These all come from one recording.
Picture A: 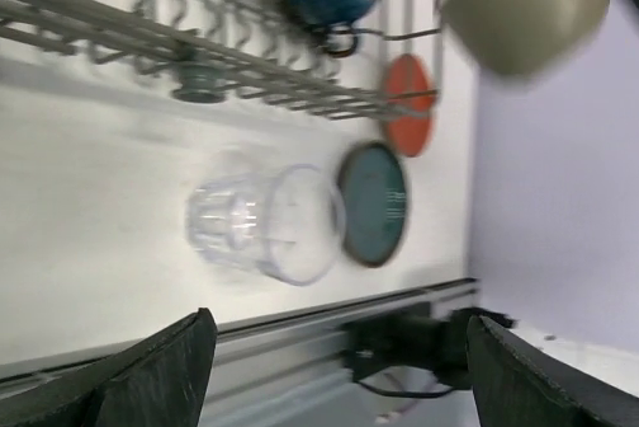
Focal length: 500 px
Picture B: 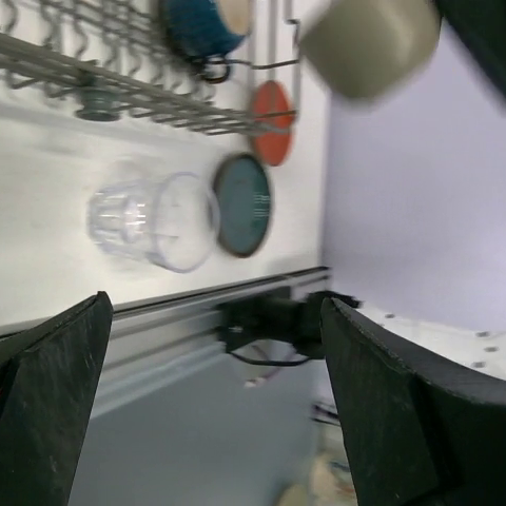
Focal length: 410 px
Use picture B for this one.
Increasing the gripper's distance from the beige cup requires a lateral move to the left.
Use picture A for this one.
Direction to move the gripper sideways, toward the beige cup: right.
